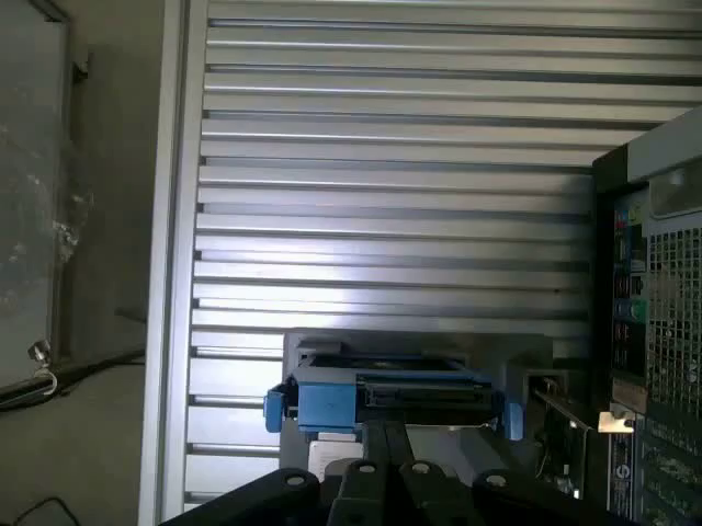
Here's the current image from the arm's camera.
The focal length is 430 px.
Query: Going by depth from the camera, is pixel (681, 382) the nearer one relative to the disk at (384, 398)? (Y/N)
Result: N
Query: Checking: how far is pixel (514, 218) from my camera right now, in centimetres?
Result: about 35.5 centimetres
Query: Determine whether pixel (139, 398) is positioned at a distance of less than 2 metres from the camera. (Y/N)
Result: Y
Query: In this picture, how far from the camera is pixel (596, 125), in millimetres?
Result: about 356 millimetres
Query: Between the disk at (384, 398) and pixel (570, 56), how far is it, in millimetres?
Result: about 333 millimetres
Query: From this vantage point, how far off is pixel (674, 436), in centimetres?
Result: about 27.4 centimetres
